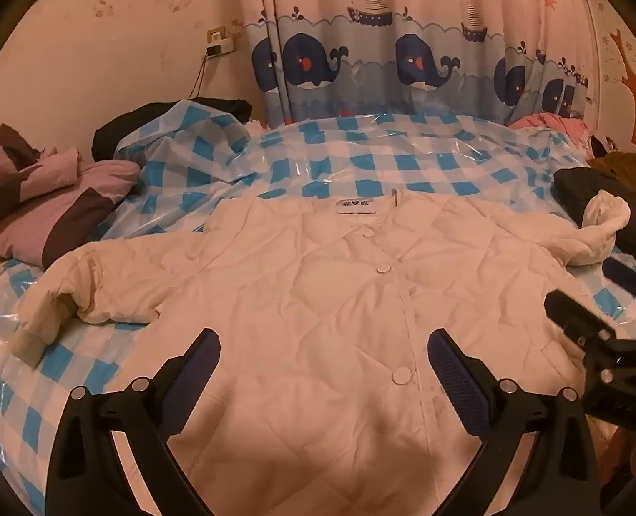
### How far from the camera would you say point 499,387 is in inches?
2.4in

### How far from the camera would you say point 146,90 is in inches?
31.6in

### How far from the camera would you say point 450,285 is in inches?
9.3in

